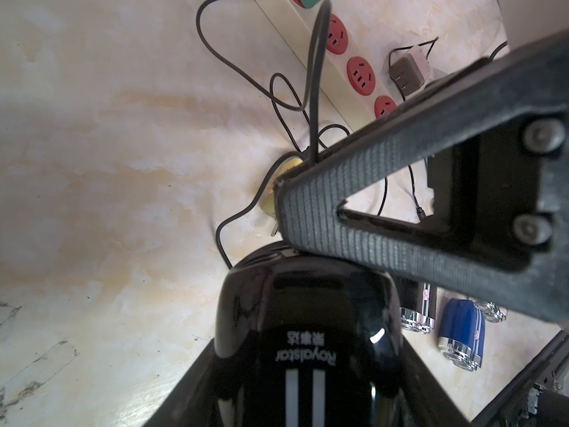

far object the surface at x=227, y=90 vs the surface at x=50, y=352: The surface at x=227, y=90.
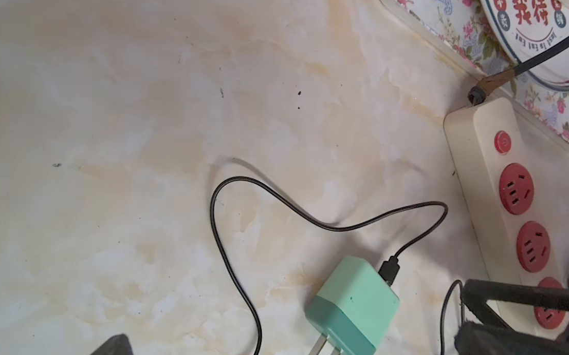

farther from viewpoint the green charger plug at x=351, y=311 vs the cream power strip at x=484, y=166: The cream power strip.
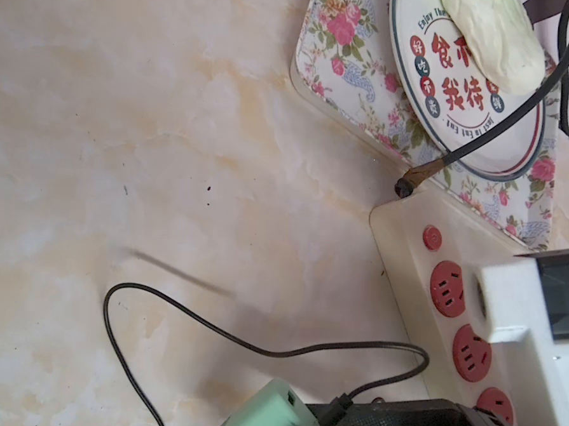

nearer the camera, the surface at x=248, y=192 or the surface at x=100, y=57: The surface at x=100, y=57.
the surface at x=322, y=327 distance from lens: 11.2 in.
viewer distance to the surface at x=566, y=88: 20.0 in.
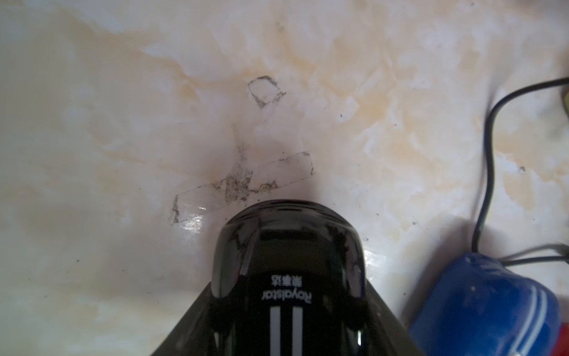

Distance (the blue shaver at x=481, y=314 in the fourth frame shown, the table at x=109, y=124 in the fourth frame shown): 6.8 in.
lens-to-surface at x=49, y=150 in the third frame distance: 8.2 in.
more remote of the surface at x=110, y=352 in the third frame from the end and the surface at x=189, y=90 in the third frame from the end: The surface at x=189, y=90 in the third frame from the end.
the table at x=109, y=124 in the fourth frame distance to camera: 3.3 in.
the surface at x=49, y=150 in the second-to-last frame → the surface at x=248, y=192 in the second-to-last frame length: 4.7 in.
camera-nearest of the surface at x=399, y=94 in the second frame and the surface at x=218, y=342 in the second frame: The surface at x=218, y=342 in the second frame.
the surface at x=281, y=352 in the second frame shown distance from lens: 8.2 in.
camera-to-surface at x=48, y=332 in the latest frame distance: 3.8 in.
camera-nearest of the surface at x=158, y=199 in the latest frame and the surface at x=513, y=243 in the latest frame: The surface at x=158, y=199 in the latest frame.
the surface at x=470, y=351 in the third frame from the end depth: 3.6 in.
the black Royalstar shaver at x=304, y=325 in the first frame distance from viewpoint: 2.6 in.
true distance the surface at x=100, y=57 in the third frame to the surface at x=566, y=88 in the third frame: 19.0 in.
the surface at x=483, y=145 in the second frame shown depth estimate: 9.9 in.
